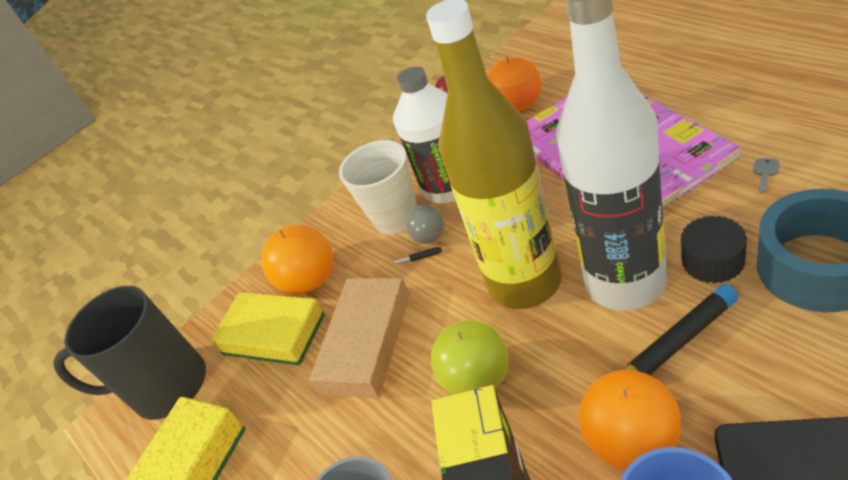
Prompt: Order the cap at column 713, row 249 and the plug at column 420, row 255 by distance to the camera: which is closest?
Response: the cap

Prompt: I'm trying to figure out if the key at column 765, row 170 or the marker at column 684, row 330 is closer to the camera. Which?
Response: the marker

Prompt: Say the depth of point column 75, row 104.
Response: 271.0 centimetres

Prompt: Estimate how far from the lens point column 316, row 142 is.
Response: 222.7 centimetres

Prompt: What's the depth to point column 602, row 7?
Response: 45.3 centimetres

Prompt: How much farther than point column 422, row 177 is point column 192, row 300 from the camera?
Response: 108.0 centimetres

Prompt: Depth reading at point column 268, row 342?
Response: 70.2 centimetres

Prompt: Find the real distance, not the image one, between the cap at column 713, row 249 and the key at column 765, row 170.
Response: 14.4 centimetres

